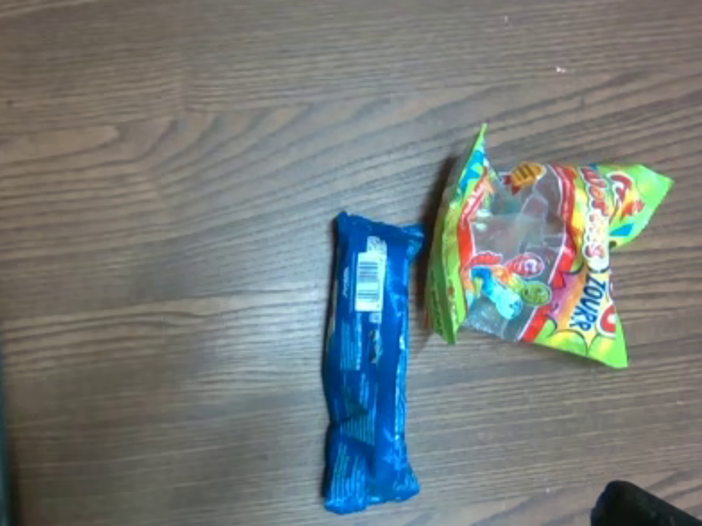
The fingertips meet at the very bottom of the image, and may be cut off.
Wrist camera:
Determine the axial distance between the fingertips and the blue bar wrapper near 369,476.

21.2 cm

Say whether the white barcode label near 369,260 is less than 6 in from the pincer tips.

No

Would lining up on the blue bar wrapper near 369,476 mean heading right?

Yes

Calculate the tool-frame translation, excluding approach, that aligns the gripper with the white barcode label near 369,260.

5.8 cm to the right; 6.3 cm down

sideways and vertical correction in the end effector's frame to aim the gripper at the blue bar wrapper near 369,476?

5.8 cm to the right; 18.5 cm down

